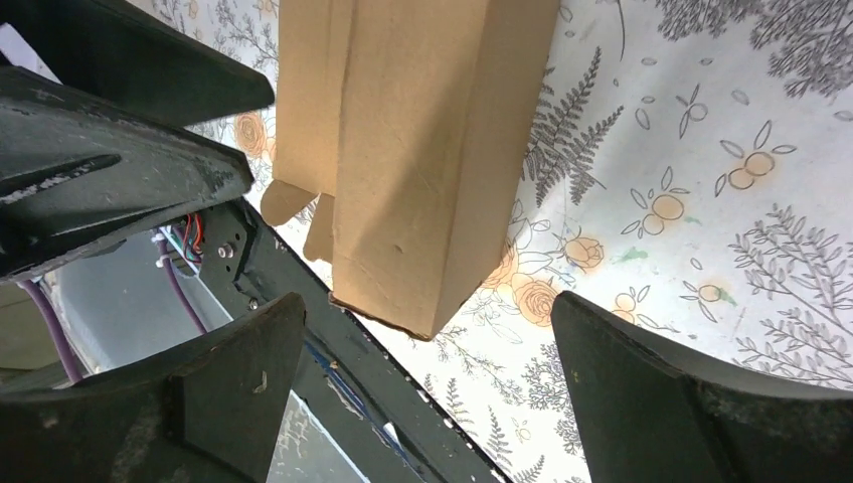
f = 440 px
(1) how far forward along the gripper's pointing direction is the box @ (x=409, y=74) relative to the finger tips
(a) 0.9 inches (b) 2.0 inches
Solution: b
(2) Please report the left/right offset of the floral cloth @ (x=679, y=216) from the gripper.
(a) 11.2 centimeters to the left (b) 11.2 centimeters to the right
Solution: b
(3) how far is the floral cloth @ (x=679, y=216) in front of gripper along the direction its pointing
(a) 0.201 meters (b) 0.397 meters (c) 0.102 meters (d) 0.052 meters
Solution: d
